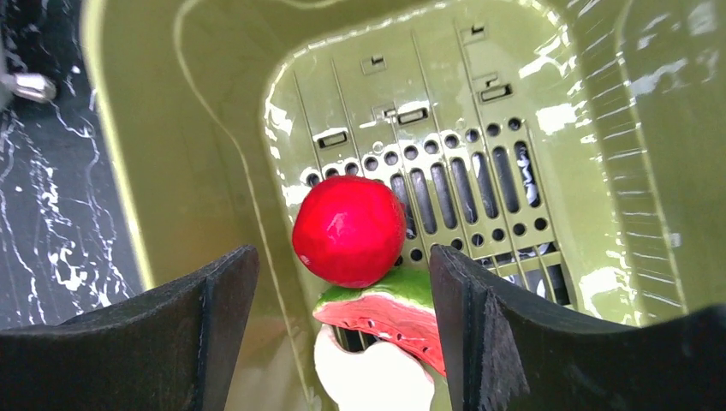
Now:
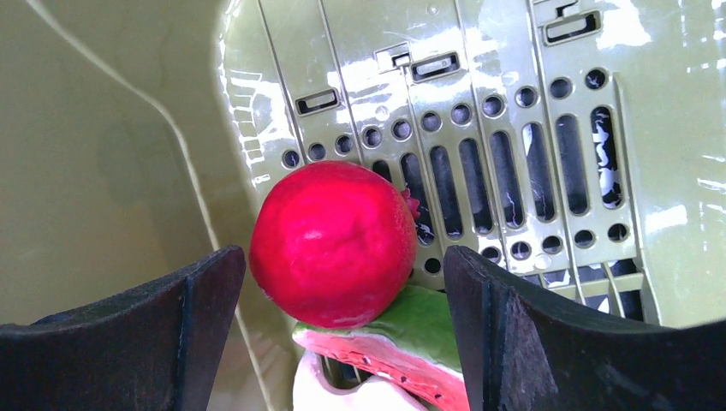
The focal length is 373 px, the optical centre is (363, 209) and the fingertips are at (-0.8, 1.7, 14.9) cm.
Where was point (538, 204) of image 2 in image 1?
[486, 206]
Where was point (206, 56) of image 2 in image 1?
[256, 110]
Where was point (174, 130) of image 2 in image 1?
[241, 155]
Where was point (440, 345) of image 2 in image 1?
[425, 297]
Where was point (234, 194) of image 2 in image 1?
[272, 204]
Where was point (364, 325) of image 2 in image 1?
[372, 285]
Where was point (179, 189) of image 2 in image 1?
[241, 197]
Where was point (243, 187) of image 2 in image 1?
[278, 199]
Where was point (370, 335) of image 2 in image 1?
[376, 293]
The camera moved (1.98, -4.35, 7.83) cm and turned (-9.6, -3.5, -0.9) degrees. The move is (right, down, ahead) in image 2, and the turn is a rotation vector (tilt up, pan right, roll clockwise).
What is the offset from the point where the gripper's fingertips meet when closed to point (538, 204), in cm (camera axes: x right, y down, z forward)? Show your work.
Same point in image 1: (486, 206)
Lens distortion: small
With the camera's turn undone = (486, 206) rotated by (9.6, 3.5, 0.9) degrees = (515, 144)
Disparity in y = 144 - 204 = -60 px
Pixels from centre = 144 - 209 = -65 px
Depth = (focal length · move down - pixels from centre · move ahead) / disparity = (373 · (-4.35) - (-65) · 7.83) / (-60) = (-1622.55 - (-508.95)) / (-60) = -1113.6 / (-60) = 18.6 cm
Right of the camera = (x - centre x) · depth / focal length = (538 - 363) · 18.6 / 373 = 8.7 cm
Down from the camera = (y - centre y) · depth / focal length = (204 - 209) · 18.6 / 373 = -0.2 cm
Offset = (right, down, depth) - fingertips = (8.7, -0.2, 18.6) - (-0.8, 1.7, 14.9) = (9.5, -1.9, 3.7) cm
Between the fingers? no
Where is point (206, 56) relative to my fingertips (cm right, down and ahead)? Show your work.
Same point in image 1: (256, 110)
Lens distortion: small
With the camera's turn undone = (256, 110) rotated by (9.6, 3.5, 0.9) degrees = (277, 40)
Disparity in x = 277 - 206 = 71 px
Pixels from centre = 277 - 363 = -86 px
Depth = (focal length · move right - pixels from centre · move ahead) / disparity = (373 · 1.98 - (-86) · 7.83) / 71 = (738.54 - (-673.38)) / 71 = 1411.92 / 71 = 19.9 cm
Right of the camera ≈ -8.5 cm
Down from the camera ≈ -8.3 cm
Offset = (right, down, depth) - fingertips = (-8.5, -8.3, 19.9) - (-0.8, 1.7, 14.9) = (-7.7, -10.0, 5.0) cm
Between the fingers? no
